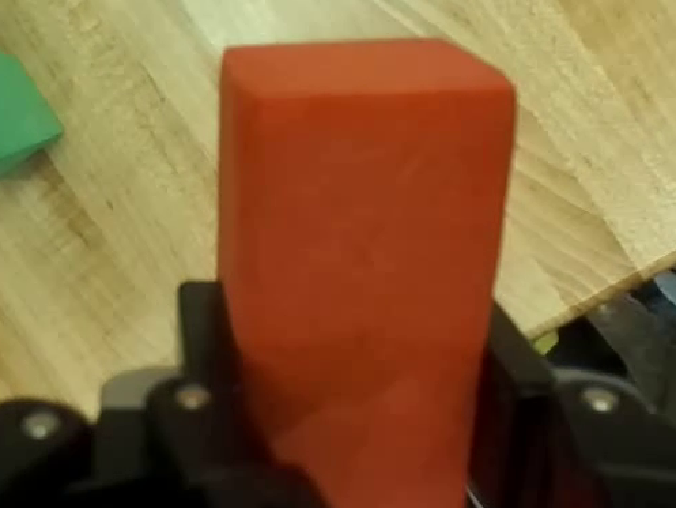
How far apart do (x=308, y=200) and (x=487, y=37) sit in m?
0.244

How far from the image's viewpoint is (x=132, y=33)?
372 millimetres

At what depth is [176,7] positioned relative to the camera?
1.208ft

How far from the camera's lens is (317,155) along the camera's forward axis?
0.434ft

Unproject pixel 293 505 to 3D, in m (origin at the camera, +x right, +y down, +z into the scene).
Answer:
(-0.004, 0.024, 0.098)

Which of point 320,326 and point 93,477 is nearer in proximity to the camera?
point 93,477

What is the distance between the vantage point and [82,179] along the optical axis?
387 mm

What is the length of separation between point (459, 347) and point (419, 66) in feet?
0.133

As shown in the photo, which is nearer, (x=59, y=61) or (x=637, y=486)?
(x=637, y=486)

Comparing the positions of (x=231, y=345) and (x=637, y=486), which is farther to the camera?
(x=231, y=345)

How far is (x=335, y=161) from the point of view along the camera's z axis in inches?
5.24

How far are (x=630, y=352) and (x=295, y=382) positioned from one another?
89.9 cm

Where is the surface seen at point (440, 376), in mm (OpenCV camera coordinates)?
(14, 18, 150)

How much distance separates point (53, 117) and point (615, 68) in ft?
0.670

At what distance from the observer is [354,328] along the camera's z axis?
14.3 cm

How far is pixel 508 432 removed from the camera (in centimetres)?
14.3

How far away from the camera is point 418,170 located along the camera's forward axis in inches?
5.35

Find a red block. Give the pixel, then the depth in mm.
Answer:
[367, 184], 135 mm
